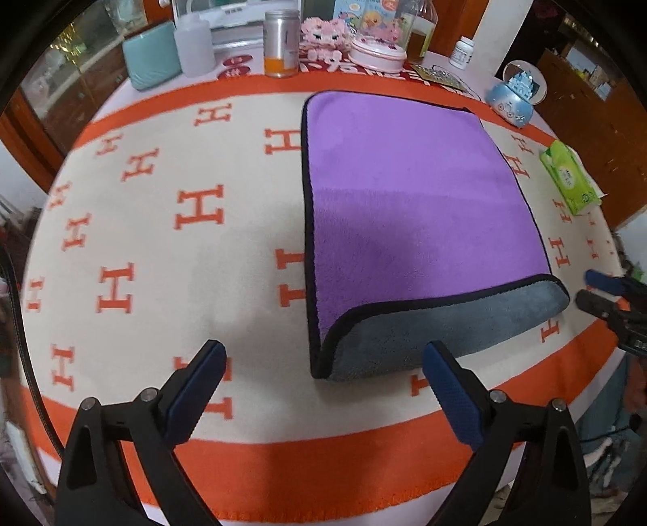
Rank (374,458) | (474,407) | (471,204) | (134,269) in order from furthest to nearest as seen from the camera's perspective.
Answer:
(471,204), (134,269), (374,458), (474,407)

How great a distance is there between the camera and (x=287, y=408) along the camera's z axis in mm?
151

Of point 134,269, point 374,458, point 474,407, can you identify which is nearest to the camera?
point 474,407

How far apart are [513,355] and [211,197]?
31.9 centimetres

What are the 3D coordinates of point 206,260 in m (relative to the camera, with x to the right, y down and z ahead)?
(-0.091, -0.011, 0.181)

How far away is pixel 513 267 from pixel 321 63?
0.42 metres

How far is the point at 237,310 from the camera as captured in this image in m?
0.17

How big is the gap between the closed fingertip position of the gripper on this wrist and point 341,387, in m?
0.05

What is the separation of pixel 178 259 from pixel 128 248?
61 mm

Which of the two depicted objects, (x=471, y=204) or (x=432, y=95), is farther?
(x=432, y=95)

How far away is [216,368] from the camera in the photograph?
0.331 ft

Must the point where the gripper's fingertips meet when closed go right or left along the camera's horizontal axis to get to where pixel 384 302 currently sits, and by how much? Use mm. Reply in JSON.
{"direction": "right", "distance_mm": 44}

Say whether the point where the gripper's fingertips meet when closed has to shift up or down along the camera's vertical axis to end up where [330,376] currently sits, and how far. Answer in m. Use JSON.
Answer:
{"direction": "down", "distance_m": 0.029}

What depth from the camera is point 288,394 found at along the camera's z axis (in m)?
0.15

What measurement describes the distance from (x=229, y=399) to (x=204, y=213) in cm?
15.1

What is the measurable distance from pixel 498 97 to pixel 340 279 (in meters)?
0.50

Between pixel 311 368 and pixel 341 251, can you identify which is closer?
pixel 311 368

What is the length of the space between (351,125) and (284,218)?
0.14m

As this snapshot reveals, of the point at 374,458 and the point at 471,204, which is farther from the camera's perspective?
the point at 471,204

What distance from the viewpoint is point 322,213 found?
198 millimetres

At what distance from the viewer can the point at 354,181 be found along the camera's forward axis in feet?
0.70

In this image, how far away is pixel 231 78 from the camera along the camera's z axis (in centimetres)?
28.0

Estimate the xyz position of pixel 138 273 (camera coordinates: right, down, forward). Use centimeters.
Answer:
(-15.7, -0.1, 17.1)

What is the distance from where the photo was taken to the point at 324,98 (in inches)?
10.10

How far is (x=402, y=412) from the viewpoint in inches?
6.14

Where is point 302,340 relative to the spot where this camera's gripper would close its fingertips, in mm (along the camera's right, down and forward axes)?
(-13, 11, 38)

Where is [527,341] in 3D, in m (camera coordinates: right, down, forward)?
(0.210, 0.068, 0.182)
